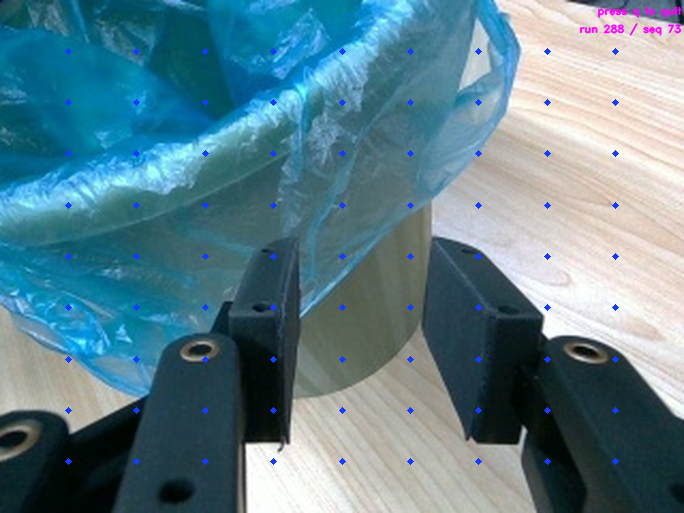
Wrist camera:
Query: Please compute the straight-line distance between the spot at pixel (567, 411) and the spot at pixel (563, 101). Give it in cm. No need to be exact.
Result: 36 centimetres
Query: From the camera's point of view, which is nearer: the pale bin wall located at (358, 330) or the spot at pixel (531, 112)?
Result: the pale bin wall located at (358, 330)
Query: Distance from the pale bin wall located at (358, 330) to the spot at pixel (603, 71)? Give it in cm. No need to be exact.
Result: 30 centimetres
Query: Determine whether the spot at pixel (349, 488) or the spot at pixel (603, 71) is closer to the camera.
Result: the spot at pixel (349, 488)
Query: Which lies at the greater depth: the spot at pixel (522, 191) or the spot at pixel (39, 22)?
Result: the spot at pixel (522, 191)
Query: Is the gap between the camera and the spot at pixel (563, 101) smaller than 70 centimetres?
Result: yes
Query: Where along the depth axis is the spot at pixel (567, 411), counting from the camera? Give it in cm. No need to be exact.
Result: 6 centimetres
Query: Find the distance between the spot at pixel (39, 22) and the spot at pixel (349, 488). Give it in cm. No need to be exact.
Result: 28 centimetres
